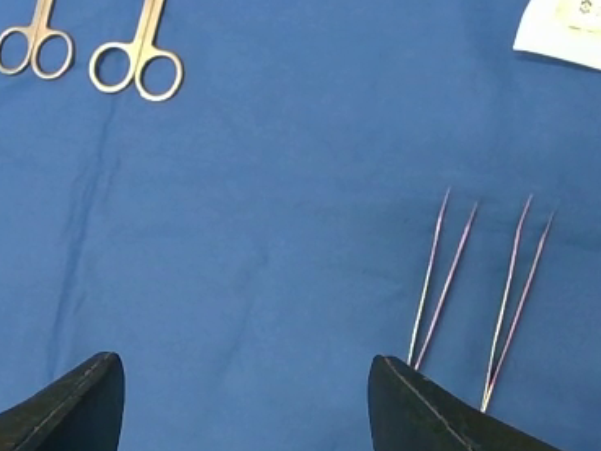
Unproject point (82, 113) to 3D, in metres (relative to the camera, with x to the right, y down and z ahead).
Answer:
(-0.120, -0.062, 0.349)

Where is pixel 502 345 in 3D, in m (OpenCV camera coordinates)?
(0.091, 0.055, 0.294)

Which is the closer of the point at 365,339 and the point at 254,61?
the point at 365,339

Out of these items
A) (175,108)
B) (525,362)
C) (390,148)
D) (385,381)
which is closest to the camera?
(385,381)

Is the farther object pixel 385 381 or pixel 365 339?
pixel 365 339

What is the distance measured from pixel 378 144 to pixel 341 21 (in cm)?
6.6

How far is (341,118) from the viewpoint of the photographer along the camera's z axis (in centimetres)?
32.4

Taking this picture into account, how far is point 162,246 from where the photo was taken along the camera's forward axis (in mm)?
329

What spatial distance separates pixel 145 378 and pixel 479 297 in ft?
0.551

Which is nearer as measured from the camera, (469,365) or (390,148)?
(469,365)

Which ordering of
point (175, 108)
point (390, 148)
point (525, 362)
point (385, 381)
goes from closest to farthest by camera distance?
1. point (385, 381)
2. point (525, 362)
3. point (390, 148)
4. point (175, 108)

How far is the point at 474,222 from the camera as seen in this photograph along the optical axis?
30.5cm

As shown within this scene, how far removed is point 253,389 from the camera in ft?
1.014

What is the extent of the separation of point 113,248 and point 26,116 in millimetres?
94

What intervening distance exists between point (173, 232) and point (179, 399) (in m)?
0.086

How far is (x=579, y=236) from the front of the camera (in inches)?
11.68

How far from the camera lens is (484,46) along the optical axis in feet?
1.044

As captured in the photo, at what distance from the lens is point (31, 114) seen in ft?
1.160

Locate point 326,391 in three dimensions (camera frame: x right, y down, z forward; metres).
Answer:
(0.012, 0.079, 0.303)

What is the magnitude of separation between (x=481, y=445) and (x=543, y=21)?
27.1cm

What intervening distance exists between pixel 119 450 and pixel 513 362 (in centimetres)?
19.7

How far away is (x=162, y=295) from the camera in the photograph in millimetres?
324

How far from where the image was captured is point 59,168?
0.345 meters
